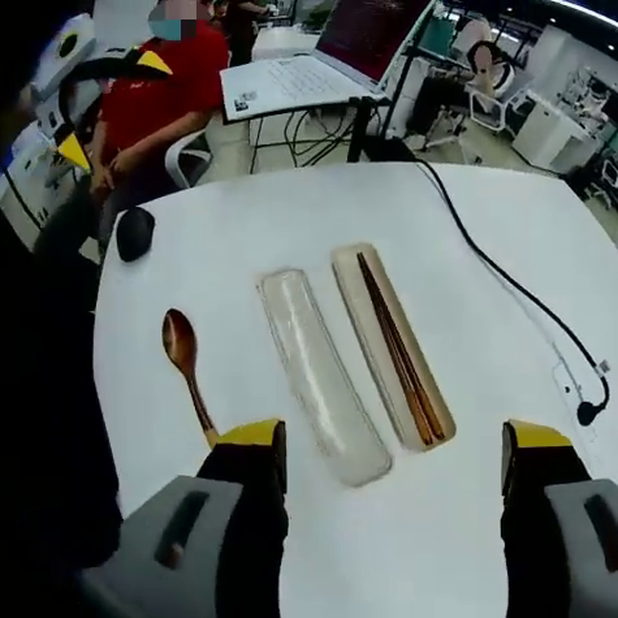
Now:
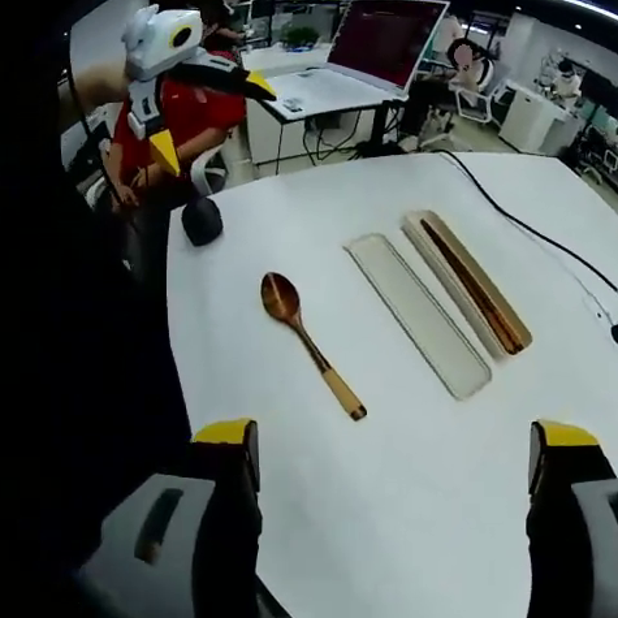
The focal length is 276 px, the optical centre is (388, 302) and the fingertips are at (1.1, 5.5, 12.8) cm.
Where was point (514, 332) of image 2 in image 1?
[437, 418]
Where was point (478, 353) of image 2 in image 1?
[380, 437]
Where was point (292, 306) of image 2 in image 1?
[187, 352]
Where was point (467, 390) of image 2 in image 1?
[359, 479]
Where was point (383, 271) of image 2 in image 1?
[290, 321]
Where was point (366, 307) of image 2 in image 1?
[261, 365]
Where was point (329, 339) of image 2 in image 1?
[217, 396]
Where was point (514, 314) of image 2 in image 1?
[440, 396]
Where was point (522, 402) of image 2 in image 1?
[427, 499]
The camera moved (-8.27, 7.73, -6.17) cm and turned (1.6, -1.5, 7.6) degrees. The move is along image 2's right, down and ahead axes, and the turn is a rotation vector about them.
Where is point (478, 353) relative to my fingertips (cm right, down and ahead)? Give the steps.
In image 1: (380, 437)
Lens distortion: too large to triangulate
Depth by eye ≈ 29.7 cm
Right of the camera ≈ 10.2 cm
Down from the camera ≈ 5.8 cm
Offset = (right, down, depth) − fingertips = (10.2, 5.8, 29.7) − (1.1, 5.5, 12.8) = (9.1, 0.3, 16.9) cm
Between the fingers? no
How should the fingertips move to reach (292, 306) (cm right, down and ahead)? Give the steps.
In image 1: (187, 352)
Lens distortion: too large to triangulate
Depth by eye ≈ 28.1 cm
Right of the camera ≈ -10.2 cm
Down from the camera ≈ 0.4 cm
Offset = (right, down, depth) − fingertips = (-10.2, 0.4, 28.1) − (1.1, 5.5, 12.8) = (-11.3, -5.1, 15.3) cm
Between the fingers? no
